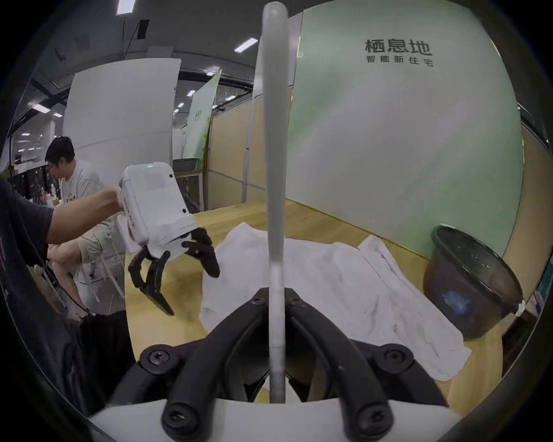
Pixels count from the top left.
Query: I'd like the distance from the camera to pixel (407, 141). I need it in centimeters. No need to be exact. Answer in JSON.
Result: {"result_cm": 41}
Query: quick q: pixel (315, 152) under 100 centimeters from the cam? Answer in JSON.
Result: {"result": true}
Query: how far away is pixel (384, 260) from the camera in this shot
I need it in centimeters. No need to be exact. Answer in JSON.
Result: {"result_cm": 38}
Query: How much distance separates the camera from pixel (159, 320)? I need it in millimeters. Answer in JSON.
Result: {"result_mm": 207}
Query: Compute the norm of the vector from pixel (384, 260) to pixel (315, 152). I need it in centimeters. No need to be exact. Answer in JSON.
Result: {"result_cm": 56}
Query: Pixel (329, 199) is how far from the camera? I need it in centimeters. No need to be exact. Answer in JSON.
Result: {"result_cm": 72}
